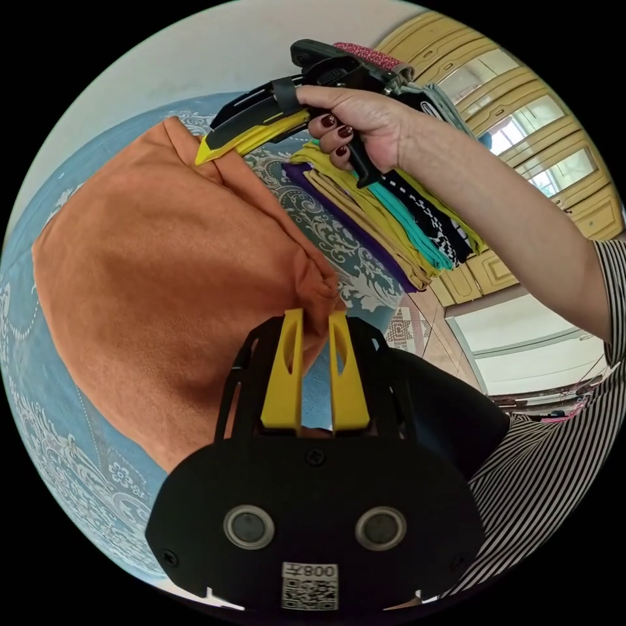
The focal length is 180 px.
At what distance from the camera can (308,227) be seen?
0.913ft

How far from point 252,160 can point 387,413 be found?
43.8cm

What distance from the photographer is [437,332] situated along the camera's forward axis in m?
1.415

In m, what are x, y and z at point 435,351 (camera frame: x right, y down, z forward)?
(1.038, 0.277, 1.356)

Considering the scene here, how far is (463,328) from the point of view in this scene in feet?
4.876

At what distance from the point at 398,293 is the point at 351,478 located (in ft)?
1.120

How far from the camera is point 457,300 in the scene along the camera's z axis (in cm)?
137.1

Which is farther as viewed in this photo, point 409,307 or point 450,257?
point 409,307

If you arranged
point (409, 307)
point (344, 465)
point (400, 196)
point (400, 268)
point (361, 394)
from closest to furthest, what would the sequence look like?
point (344, 465) → point (361, 394) → point (400, 196) → point (400, 268) → point (409, 307)

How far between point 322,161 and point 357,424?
394 mm

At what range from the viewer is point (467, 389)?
0.236 metres

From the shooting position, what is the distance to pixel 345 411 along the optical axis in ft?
0.215

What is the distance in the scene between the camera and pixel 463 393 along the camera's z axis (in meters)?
0.231

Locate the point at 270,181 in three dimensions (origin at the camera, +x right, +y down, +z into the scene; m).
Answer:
(-0.081, -0.252, 0.276)

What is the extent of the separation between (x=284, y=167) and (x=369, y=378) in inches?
15.94

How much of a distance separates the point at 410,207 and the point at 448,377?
0.300 metres

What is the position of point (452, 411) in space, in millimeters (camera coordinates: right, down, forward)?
(216, 145, 218)

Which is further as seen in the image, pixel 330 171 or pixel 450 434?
pixel 330 171

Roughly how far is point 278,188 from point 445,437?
0.499m

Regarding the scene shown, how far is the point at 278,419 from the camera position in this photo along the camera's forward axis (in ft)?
0.205

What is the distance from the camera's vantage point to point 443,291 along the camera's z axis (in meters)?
1.422

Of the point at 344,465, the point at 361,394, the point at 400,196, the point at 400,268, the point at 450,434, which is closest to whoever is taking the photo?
the point at 344,465

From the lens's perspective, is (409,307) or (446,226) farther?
(409,307)
